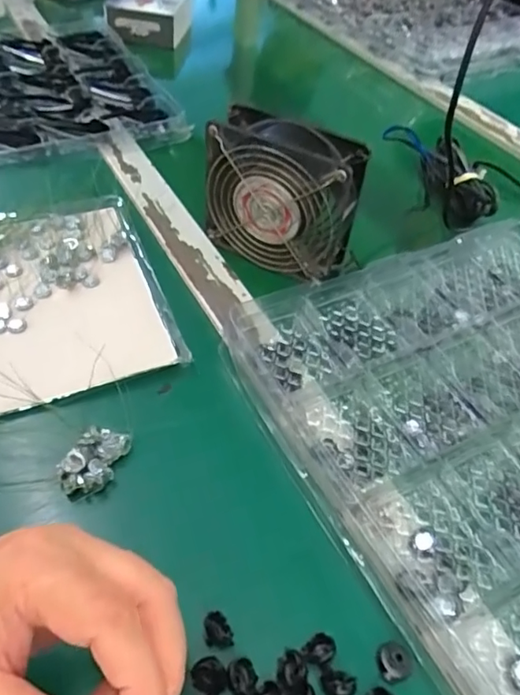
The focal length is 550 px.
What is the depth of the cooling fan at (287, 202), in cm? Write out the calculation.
Edge pixels: (205, 175), (356, 212)
Real span ≈ 12.5 cm
Span in the image = √((356 - 205)² + (212 - 175)²) = 155 px
Distance = focal length · real span / span in the image = 550 · 12.5 / 155 = 44.4 cm
